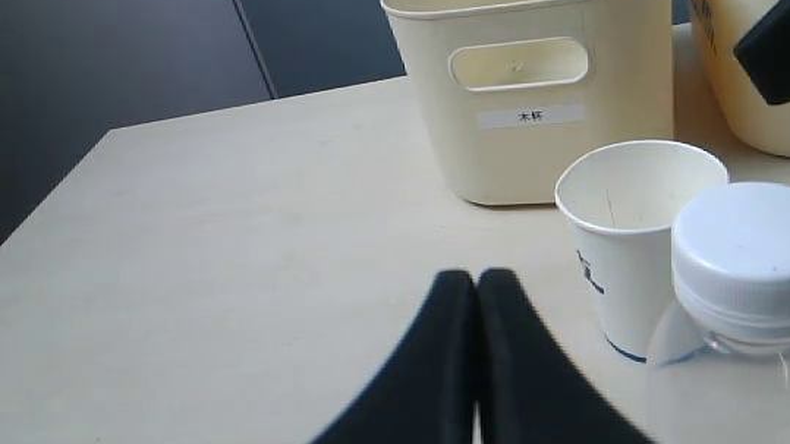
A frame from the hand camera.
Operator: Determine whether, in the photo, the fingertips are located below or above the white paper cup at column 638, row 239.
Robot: below
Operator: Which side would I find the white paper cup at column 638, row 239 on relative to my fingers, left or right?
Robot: right
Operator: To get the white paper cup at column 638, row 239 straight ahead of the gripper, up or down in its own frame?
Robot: down
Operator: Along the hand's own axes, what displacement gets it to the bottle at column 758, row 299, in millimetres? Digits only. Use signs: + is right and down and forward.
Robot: [68, 27, 48]
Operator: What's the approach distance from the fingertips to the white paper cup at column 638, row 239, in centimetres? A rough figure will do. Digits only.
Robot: 18
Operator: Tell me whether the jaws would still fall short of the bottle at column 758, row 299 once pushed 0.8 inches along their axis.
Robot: yes
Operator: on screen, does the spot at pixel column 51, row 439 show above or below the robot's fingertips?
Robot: below
